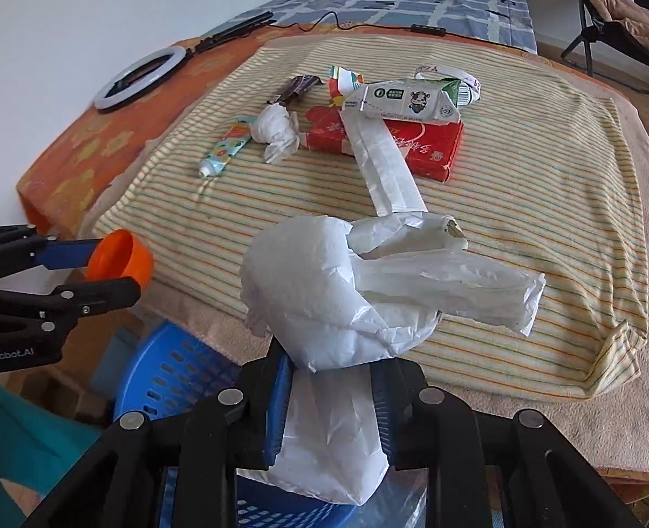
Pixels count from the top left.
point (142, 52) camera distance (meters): 0.70
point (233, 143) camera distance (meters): 0.33
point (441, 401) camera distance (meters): 0.07
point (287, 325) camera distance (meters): 0.10
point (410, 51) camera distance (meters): 0.41
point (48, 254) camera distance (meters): 0.16
